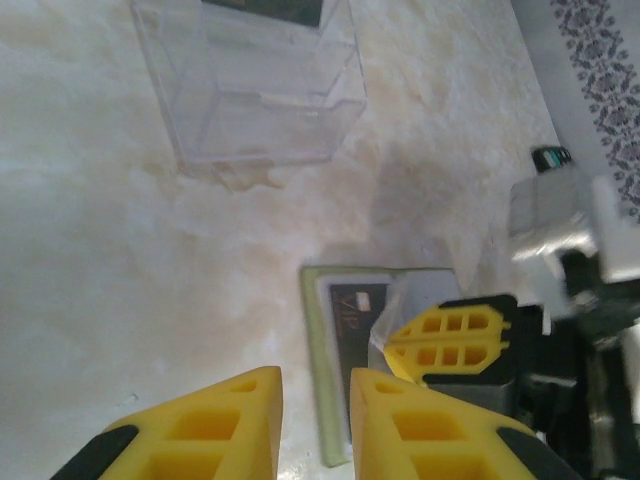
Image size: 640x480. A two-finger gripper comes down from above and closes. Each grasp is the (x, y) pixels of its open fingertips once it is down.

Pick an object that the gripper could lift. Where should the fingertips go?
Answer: [[334, 83], [368, 116]]

